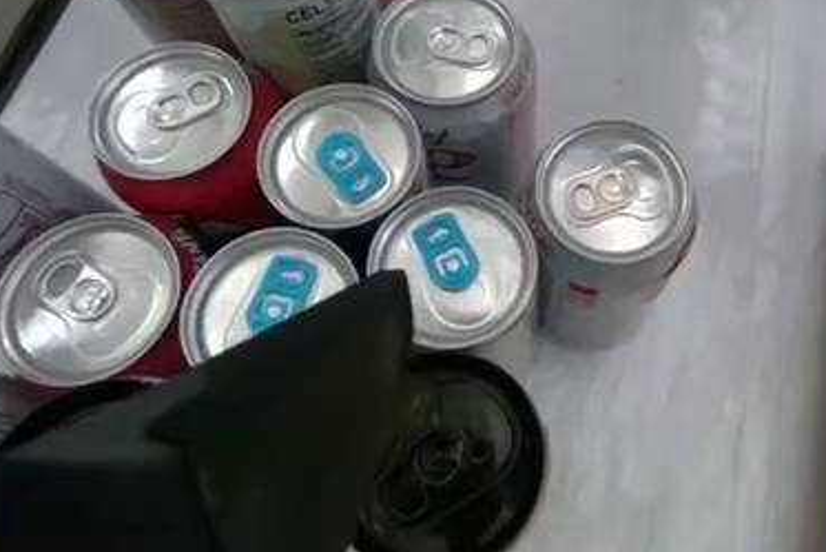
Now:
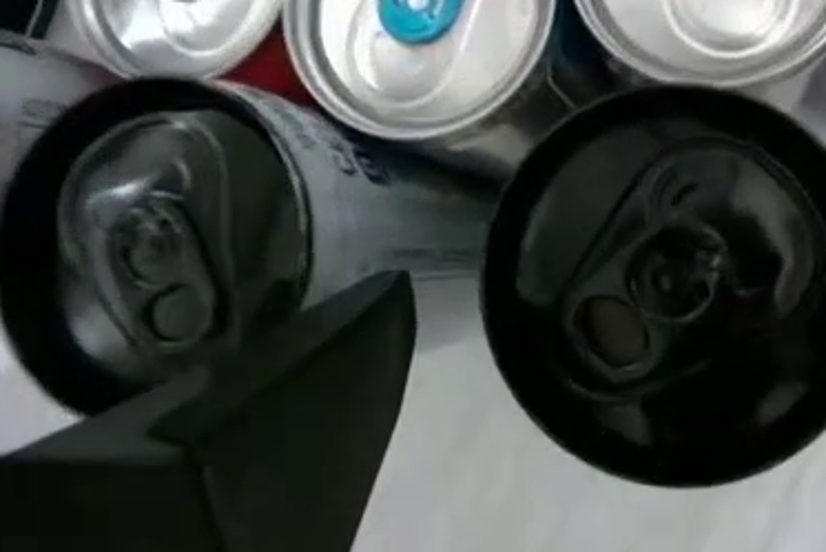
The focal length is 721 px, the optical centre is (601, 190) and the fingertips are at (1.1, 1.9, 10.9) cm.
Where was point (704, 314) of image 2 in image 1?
[455, 476]
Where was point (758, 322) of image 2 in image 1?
[485, 477]
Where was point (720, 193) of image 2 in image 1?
[466, 411]
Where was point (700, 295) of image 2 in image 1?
[452, 466]
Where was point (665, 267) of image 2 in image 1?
[432, 453]
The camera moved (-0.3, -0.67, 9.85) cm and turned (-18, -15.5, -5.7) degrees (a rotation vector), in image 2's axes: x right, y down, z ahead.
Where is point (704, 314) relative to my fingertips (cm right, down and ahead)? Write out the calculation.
Same point in image 1: (455, 476)
Lens distortion: small
With the camera's turn undone = (455, 476) rotated by (18, 15.5, 5.7) degrees = (642, 227)
Disparity in y = 227 − 314 = -87 px
Pixels from centre = 227 − 190 = 37 px
Depth = (focal length × move down − pixels from centre × move ahead) / disparity = (721 × (-0.67) − 37 × 9.85) / (-87) = (-483.07 − 364.45) / (-87) = -847.52 / (-87) = 9.7 cm
Right of the camera = (x − centre x) × depth / focal length = (704 − 601) × 9.7 / 721 = 1.4 cm
Down from the camera = (y − centre y) × depth / focal length = (314 − 190) × 9.7 / 721 = 1.7 cm
From the fingertips = (right, down, depth) − fingertips = (1.4, 1.7, 9.7) − (1.1, 1.9, 10.9) = (0.3, -0.2, -1.2) cm
Is that point where the fingertips would close? yes
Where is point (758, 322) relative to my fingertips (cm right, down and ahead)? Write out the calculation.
Same point in image 1: (485, 477)
Lens distortion: small
With the camera's turn undone = (485, 477) rotated by (18, 15.5, 5.7) degrees = (669, 232)
Disparity in y = 232 − 322 = -90 px
Pixels from centre = 232 − 190 = 42 px
Depth = (focal length × move down − pixels from centre × move ahead) / disparity = (721 × (-0.67) − 42 × 9.85) / (-90) = (-483.07 − 413.7) / (-90) = -896.77 / (-90) = 10.0 cm
Right of the camera = (x − centre x) × depth / focal length = (758 − 601) × 10.0 / 721 = 2.2 cm
Down from the camera = (y − centre y) × depth / focal length = (322 − 190) × 10.0 / 721 = 1.8 cm
From the fingertips = (right, down, depth) − fingertips = (2.2, 1.8, 10.0) − (1.1, 1.9, 10.9) = (1.1, -0.1, -0.9) cm
Is that point where the fingertips would close? yes
